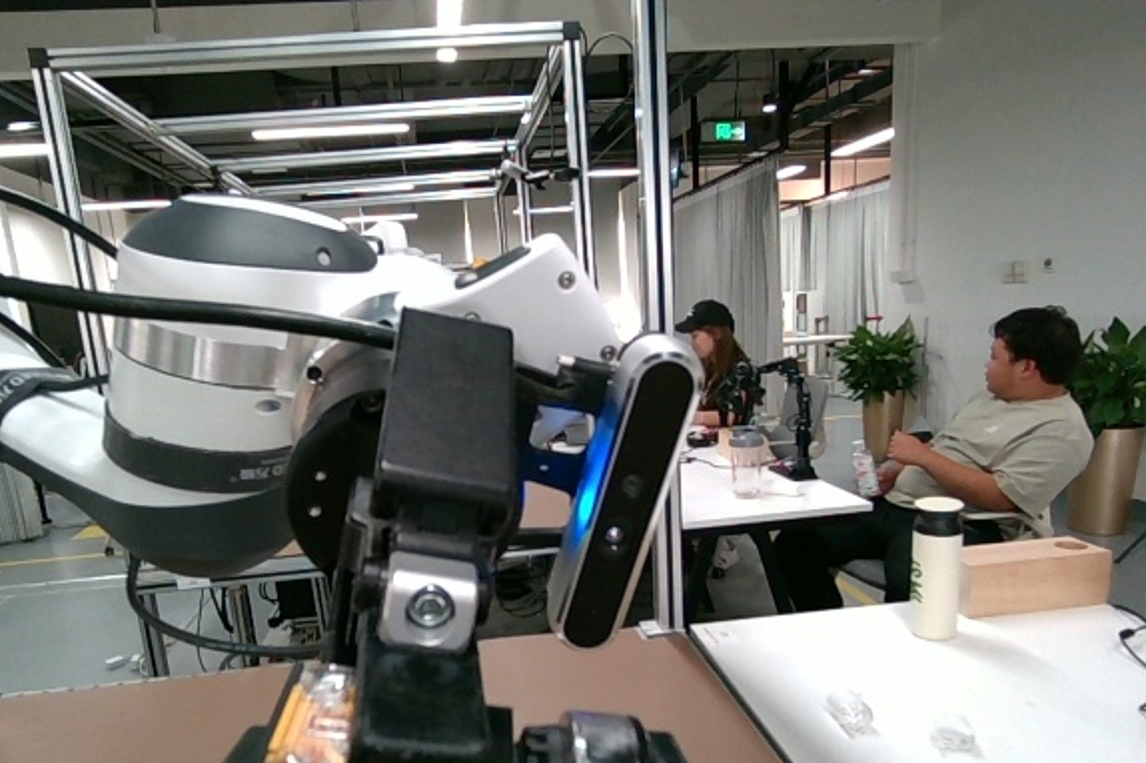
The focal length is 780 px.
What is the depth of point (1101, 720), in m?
0.958
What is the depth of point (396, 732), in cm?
12.0
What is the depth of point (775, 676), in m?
1.129
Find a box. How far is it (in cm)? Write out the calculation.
Pixel: (1025, 574)
Opposite edges: (1031, 539), (1039, 610)
Size in pixels = √((1039 − 1031)² + (610 − 539)²) = 71 px
True size ≈ 12.3 cm
Distance from the camera = focal length × true size ÷ size in pixels = 780 × 12.3 ÷ 71 = 135.1 cm
